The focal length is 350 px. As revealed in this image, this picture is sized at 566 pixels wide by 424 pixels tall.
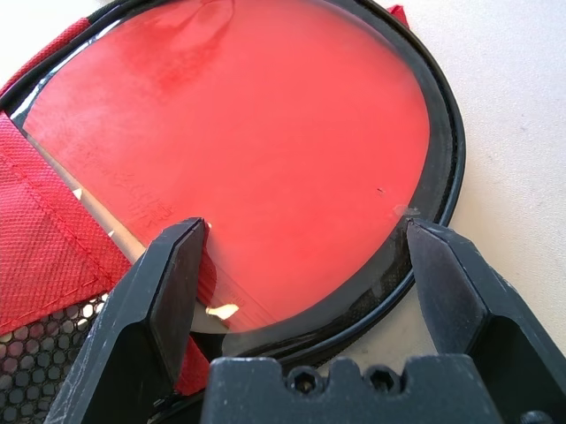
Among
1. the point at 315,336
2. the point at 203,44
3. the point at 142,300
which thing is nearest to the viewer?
the point at 142,300

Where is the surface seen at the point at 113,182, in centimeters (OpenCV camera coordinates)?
(-5.9, -1.0, 12.4)

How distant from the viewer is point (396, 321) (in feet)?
0.39

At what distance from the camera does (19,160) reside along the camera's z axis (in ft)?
0.39

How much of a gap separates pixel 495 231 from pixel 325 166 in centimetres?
7.2

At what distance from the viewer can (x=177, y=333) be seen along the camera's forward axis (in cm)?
8.6

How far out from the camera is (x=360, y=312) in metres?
0.11

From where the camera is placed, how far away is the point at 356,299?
111mm

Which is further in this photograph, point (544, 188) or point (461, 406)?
point (544, 188)

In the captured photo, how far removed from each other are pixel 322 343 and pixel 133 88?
12.0 centimetres

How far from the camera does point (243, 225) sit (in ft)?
0.38

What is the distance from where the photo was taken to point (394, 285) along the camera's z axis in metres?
0.11

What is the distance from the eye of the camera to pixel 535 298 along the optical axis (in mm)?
125

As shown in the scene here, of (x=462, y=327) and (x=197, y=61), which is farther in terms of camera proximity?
(x=197, y=61)

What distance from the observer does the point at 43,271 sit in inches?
4.06

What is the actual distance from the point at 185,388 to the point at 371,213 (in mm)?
80

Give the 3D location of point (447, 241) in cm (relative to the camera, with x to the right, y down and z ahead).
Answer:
(4.5, 0.8, 9.2)

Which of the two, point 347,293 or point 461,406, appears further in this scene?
point 347,293

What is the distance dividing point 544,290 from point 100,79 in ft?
0.63

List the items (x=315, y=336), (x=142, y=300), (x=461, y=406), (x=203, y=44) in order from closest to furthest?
1. (x=461, y=406)
2. (x=142, y=300)
3. (x=315, y=336)
4. (x=203, y=44)

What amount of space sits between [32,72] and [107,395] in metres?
0.14

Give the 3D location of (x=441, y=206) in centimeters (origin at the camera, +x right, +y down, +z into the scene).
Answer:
(6.1, -0.2, 12.8)

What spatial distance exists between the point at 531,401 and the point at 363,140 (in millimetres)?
95
